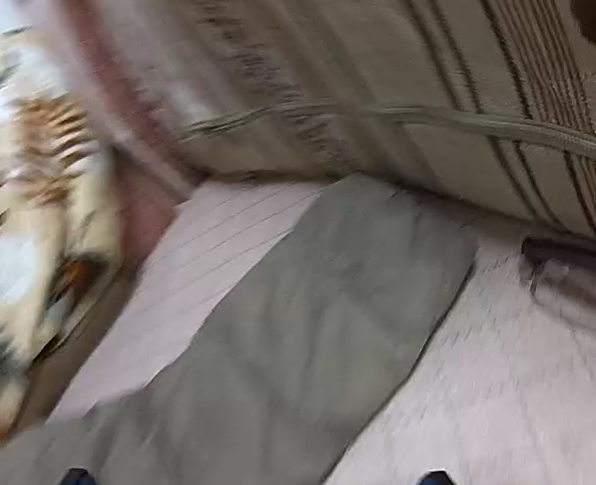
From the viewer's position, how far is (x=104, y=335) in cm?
47.8

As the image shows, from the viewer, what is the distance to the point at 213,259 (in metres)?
0.429

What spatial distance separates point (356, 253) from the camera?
0.278 metres

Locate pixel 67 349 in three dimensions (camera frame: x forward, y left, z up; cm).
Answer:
(43.9, 24.1, -10.4)

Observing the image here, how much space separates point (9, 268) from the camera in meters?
0.426

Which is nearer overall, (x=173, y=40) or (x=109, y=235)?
(x=173, y=40)

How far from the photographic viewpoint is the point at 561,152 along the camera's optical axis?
167 mm

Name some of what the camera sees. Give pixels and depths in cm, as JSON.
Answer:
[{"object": "striped sofa cushion", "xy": [493, 12], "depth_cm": 14.6}]

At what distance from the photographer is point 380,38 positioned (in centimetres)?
20.3

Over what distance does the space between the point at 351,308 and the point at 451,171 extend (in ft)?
0.309

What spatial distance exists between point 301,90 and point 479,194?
0.403 feet

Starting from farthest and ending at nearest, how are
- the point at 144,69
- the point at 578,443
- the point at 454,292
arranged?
the point at 144,69, the point at 454,292, the point at 578,443

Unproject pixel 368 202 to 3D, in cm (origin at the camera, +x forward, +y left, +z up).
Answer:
(29.4, -4.4, 2.6)

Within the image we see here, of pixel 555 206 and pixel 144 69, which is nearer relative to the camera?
pixel 555 206

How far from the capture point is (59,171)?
43.5cm

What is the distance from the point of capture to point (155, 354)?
1.273 ft

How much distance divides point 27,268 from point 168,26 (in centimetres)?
27.7

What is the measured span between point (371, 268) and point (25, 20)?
524mm
